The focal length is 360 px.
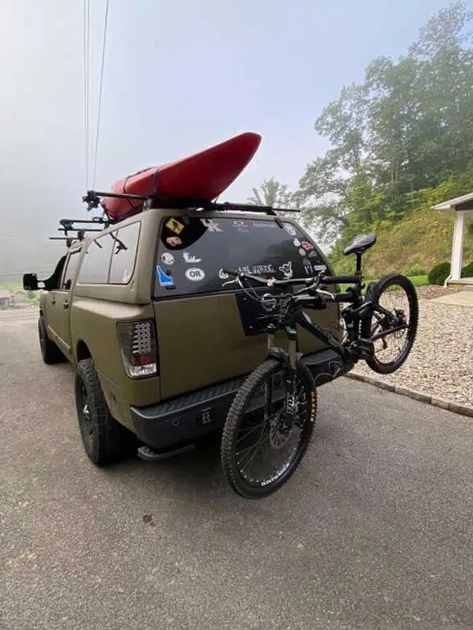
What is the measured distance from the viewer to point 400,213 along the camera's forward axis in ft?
102

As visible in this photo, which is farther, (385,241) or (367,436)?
(385,241)

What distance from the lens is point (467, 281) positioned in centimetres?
1267

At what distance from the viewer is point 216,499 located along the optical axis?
2475 millimetres

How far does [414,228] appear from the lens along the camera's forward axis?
2611cm

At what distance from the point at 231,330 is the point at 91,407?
1189mm

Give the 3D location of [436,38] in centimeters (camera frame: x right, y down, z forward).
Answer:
(2308, -3198, 3984)

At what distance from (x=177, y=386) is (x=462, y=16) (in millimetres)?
56873

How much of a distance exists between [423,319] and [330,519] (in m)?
7.06

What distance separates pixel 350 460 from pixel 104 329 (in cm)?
208

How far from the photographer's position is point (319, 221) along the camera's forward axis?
3749cm

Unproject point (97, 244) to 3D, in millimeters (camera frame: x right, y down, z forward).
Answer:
(-1287, -658, 3275)

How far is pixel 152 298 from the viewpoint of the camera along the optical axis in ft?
6.92

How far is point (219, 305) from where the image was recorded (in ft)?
7.65

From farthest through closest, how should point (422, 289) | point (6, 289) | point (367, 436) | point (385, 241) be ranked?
point (6, 289) → point (385, 241) → point (422, 289) → point (367, 436)

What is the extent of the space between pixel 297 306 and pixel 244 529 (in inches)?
53.3

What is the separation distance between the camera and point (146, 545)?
6.90 ft

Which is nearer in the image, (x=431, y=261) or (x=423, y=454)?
(x=423, y=454)

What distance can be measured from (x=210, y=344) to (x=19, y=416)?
2.80 metres

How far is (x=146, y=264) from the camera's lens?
7.19 ft

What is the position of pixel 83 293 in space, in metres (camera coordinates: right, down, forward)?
(-1.33, -0.20, 3.11)

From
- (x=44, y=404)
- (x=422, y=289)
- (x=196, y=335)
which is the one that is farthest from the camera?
(x=422, y=289)

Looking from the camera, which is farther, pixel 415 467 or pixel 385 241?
pixel 385 241
